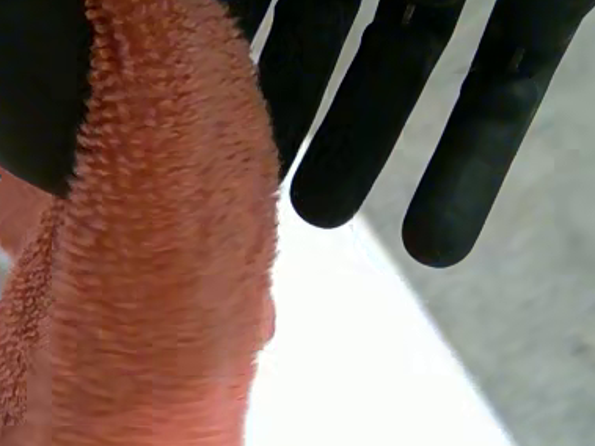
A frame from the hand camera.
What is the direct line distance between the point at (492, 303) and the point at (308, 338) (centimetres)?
I get 25.0 centimetres.
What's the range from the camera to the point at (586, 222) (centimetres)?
Depth: 58.1 centimetres.
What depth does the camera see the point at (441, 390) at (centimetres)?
Roughly 58.3 centimetres.
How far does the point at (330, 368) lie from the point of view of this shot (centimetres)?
Looks like 46.2 centimetres.
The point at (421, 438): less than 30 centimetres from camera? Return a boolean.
False
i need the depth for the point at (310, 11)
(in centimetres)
About 13.2 centimetres.
